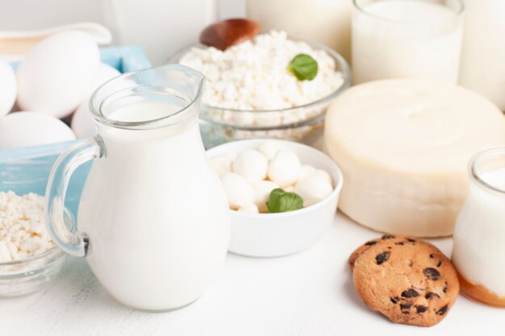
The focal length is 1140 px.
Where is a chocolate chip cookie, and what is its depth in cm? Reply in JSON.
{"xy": [405, 280], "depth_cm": 60.3}
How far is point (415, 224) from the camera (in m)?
0.662
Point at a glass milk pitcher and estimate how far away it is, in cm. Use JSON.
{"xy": [145, 192], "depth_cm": 56.7}
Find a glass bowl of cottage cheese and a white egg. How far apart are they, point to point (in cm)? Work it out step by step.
Glass bowl of cottage cheese: at (265, 89), depth ≈ 71.5 cm
White egg: at (57, 73), depth ≈ 68.2 cm
Offset across the image ≈ 12.5 cm
Depth offset = 71.5 − 68.2 = 3.3 cm
Straight-line distance = √(offset across the image² + depth offset²) = √(12.5² + 3.3²) = 12.9 cm
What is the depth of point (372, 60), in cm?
76.7
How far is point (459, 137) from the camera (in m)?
0.673
